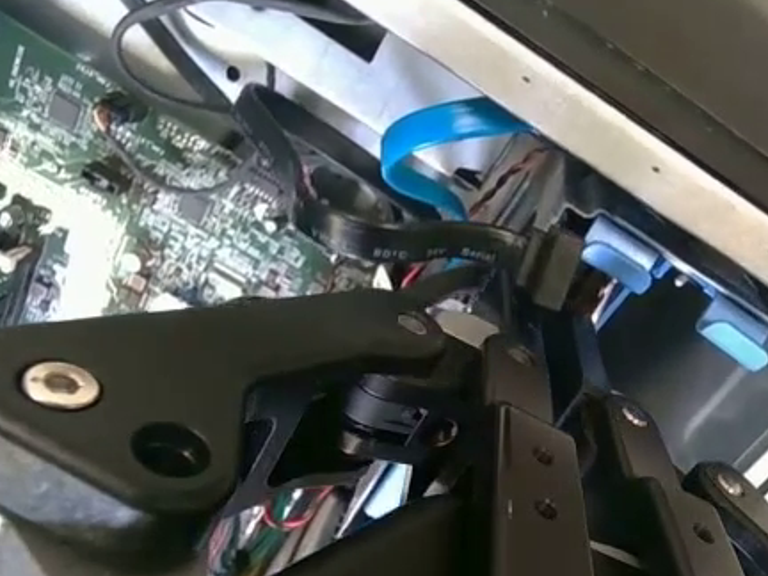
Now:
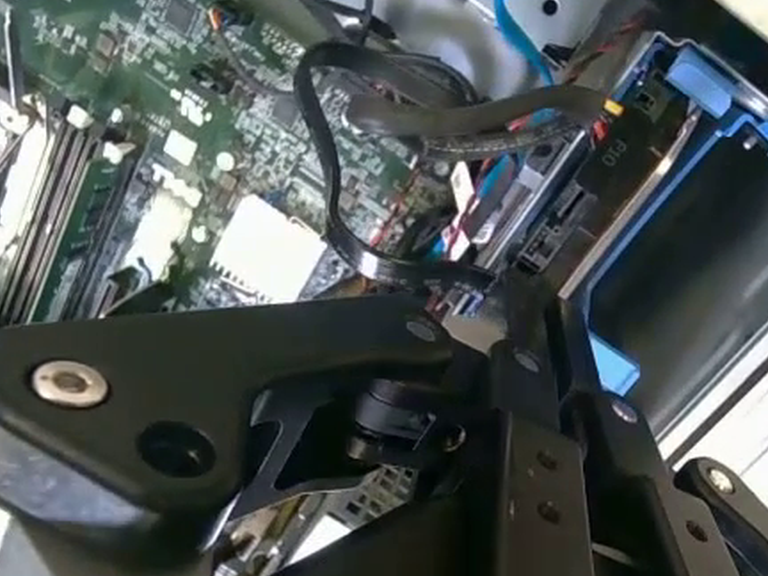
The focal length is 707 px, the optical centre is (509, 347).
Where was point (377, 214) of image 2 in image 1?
hidden
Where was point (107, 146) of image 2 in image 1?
out of view
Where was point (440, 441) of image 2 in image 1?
on the gripper
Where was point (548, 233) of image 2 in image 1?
hidden
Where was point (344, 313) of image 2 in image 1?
on the gripper
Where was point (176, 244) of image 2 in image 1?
hidden
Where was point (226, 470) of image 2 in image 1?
on the gripper
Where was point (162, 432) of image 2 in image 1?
on the gripper
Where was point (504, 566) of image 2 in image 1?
on the gripper
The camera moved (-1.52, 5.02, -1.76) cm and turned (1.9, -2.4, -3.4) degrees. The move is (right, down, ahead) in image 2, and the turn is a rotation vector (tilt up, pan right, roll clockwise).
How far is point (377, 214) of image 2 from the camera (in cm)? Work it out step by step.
Match in image 1: hidden, so can't triangulate
Estimated depth ≈ 33.1 cm
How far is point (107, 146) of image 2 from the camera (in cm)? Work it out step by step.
Match in image 1: out of view, so can't triangulate
Estimated depth ≈ 31.4 cm
